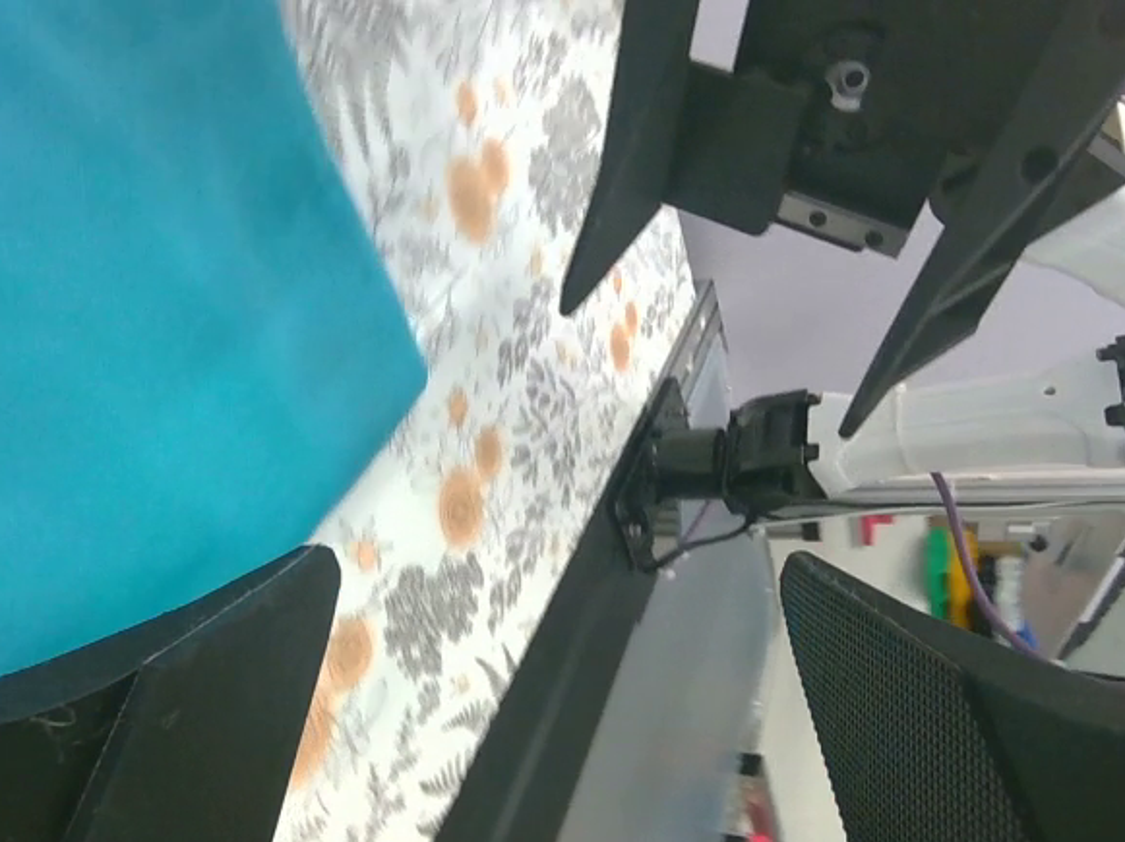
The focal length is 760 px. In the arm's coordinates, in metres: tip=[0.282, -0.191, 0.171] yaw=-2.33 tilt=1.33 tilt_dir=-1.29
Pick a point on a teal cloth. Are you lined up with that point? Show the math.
Teal cloth: pixel (190, 362)
Spot straight below the gripper: (94, 558)
Gap right in the image ≈ 0.025 m
Gap up in the image ≈ 0.062 m
Image right, in the arm's axes = (cos(yaw), sin(yaw)) = (cos(-2.33), sin(-2.33)) = (-0.688, -0.725)
Image up, in the arm's axes = (-sin(yaw), cos(yaw)) = (0.725, -0.688)
Move = gap right × image right + gap up × image up = 0.025 × (-0.688, -0.725) + 0.062 × (0.725, -0.688) = (0.028, -0.061) m
Goal = tip + move = (0.282, -0.191) + (0.028, -0.061) = (0.310, -0.252) m
Length of the move = √(0.028² + (-0.061)²) = 0.067 m
Lined up (within 0.02 m)? 0.067 ≥ 0.02, so no
